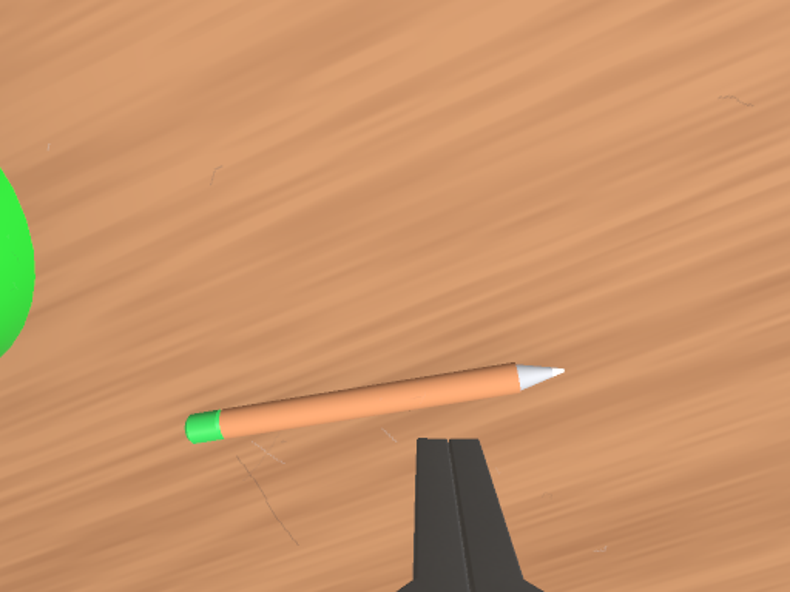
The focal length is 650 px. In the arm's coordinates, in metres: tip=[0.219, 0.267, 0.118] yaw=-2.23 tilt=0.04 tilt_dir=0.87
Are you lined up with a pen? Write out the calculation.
Pen: pixel (364, 401)
Going straight down, the gripper lands at: (441, 395)
Gap right in the image ≈ -0.018 m
Gap up in the image ≈ -0.003 m
Image right, in the arm's axes = (cos(yaw), sin(yaw)) = (cos(-2.23), sin(-2.23)) = (-0.612, -0.790)
Image up, in the arm's axes = (-sin(yaw), cos(yaw)) = (0.790, -0.612)
Move = gap right × image right + gap up × image up = -0.018 × (-0.612, -0.790) + (-0.003) × (0.790, -0.612) = (0.009, 0.016) m
New position = tip + move = (0.219, 0.267) + (0.009, 0.016) = (0.228, 0.283) m
Length of the move = √(0.009² + 0.016²) = 0.018 m
Lined up (within 0.02 m)? 0.018 < 0.02, so yes
